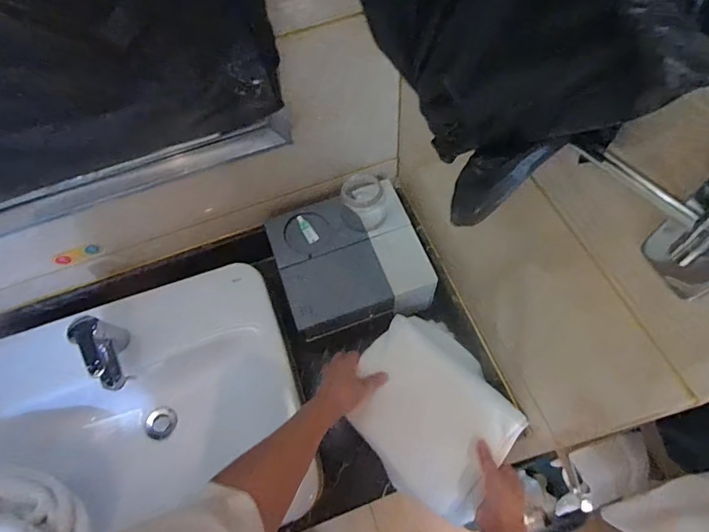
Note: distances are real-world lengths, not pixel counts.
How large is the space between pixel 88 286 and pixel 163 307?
0.495 feet

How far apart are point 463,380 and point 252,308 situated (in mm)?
382

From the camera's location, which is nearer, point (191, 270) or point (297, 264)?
point (297, 264)

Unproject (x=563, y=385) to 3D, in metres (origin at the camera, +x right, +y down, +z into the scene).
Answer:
(0.327, 0.187, 0.698)

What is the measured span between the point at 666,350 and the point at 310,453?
0.395 m

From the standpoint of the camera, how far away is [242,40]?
51.0 centimetres

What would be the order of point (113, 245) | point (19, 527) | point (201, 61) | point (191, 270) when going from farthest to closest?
point (191, 270), point (113, 245), point (19, 527), point (201, 61)

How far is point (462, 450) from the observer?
66.7 cm

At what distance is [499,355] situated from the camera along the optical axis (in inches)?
30.19

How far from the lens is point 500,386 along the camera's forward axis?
2.355ft

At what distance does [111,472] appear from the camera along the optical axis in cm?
78.4

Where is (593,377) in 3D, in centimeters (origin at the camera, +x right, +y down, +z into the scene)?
(36.1, 16.8, 67.2)

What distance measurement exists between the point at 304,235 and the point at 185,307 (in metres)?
0.253

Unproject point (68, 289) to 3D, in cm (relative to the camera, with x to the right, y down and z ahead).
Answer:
(-51.9, 4.3, 80.8)

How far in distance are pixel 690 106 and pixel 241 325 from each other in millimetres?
704

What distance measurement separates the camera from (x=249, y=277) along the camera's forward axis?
803mm

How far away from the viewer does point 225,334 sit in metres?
0.807

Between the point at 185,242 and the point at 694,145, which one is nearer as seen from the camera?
the point at 694,145

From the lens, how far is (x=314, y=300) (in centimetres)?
76.3

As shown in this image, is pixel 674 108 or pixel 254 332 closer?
pixel 674 108

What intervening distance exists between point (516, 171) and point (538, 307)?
53.2cm

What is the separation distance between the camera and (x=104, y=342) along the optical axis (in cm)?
68.4

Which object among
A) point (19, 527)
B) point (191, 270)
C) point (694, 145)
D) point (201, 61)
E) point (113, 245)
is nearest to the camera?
point (694, 145)
